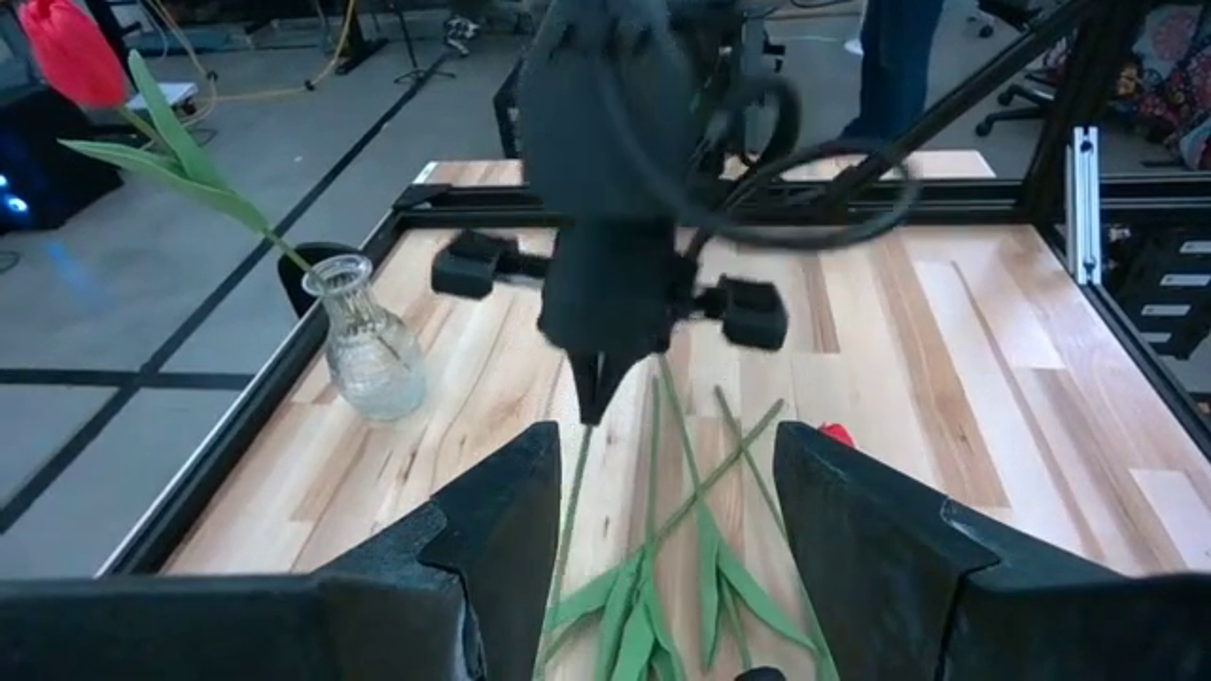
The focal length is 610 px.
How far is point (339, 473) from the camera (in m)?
0.477
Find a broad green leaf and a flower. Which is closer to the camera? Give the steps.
Broad green leaf: at (192, 157), depth: about 33.6 cm
Flower: at (72, 55), depth: about 27.6 cm
Compare the depths: 27.6 < 33.6
Closer: flower
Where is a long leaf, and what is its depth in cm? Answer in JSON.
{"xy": [619, 602], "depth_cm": 37.3}
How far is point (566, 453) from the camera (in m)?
0.476
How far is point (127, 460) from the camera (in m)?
1.658
